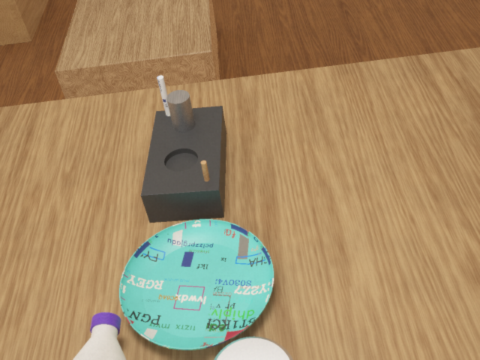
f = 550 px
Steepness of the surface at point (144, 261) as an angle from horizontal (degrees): 31 deg
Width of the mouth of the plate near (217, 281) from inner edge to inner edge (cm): 17 cm
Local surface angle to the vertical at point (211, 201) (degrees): 0 deg
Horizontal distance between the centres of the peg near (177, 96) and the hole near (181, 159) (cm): 7 cm
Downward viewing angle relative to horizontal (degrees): 44 deg
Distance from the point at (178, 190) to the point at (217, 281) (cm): 12 cm
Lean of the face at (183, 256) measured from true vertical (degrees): 90 deg
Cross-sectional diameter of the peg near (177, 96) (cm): 3 cm
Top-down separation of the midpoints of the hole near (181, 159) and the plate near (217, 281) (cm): 17 cm
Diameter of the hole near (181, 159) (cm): 4 cm
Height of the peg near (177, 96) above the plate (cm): 5 cm
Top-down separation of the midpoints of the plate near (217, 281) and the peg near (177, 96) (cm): 24 cm
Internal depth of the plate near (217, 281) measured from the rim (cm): 2 cm
